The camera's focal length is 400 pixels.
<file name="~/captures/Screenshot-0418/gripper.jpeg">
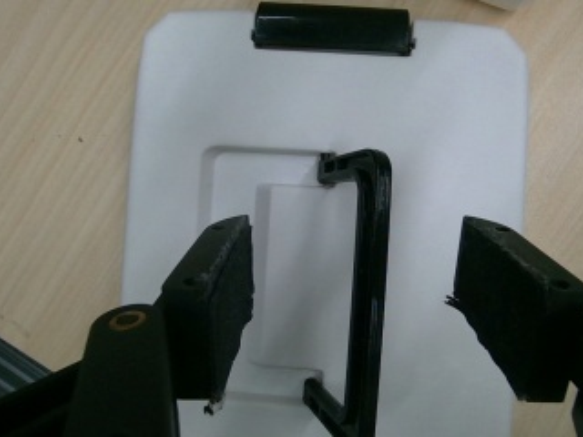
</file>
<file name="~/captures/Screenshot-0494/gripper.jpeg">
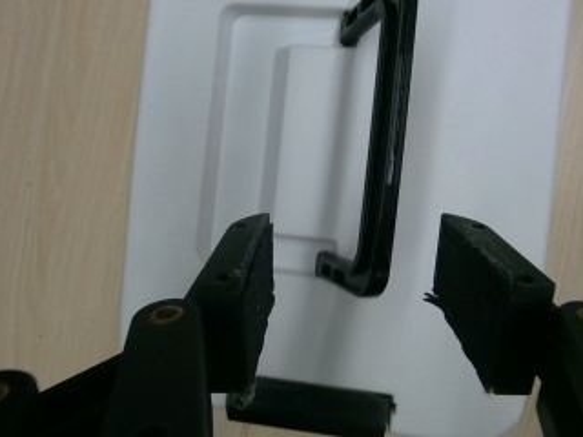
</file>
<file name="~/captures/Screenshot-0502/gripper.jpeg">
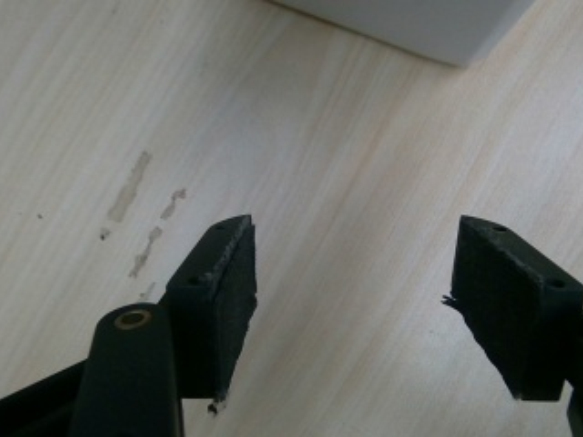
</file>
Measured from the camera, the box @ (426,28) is 162mm away.
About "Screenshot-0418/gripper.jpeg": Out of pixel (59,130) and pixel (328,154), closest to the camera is pixel (328,154).
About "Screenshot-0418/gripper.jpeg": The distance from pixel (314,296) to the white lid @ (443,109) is 100mm.
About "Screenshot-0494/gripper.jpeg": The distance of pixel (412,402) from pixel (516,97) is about 131mm.
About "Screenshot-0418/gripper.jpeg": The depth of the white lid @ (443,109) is 169mm.
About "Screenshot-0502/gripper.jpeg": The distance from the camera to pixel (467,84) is 186mm.
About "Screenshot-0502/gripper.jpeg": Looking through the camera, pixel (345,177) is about 193mm away.
